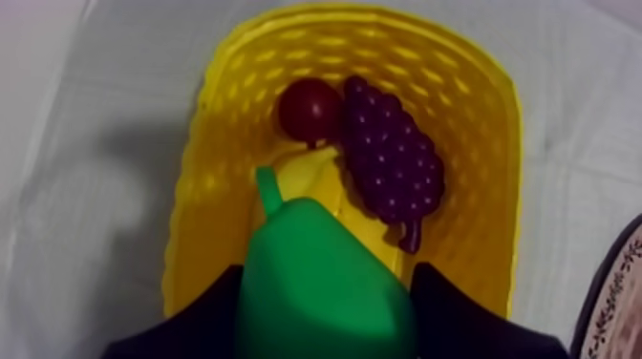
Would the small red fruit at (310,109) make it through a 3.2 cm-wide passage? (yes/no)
No
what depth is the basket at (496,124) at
Roughly 21.5 cm
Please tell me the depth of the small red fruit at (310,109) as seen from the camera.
Roughly 27.4 cm
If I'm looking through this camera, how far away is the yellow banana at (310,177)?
Roughly 28.4 cm
